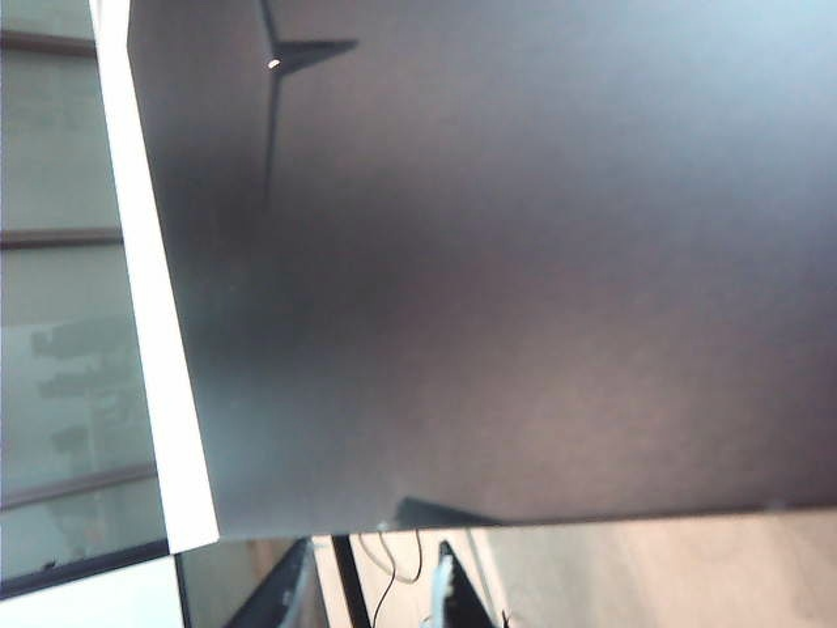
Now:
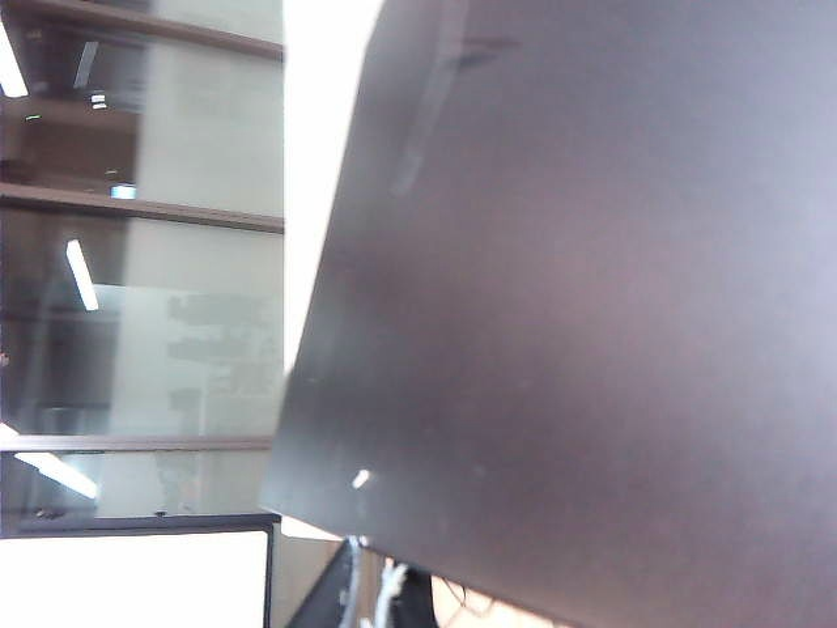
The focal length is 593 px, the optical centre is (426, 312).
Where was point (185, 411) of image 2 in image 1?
[72, 452]
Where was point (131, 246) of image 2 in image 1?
out of view
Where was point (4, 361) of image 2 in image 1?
out of view
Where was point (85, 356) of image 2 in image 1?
out of view
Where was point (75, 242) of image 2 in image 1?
out of view
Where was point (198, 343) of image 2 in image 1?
[73, 377]
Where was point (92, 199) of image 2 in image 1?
out of view
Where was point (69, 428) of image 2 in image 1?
out of view
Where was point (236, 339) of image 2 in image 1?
[115, 365]
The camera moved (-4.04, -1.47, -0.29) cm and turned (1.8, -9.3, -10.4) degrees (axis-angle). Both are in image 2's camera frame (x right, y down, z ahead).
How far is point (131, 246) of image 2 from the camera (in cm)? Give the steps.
Match in image 1: out of view, so can't triangulate
Estimated depth ≈ 217.7 cm
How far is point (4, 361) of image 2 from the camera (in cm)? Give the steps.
Match in image 1: out of view, so can't triangulate
Estimated depth ≈ 196.8 cm
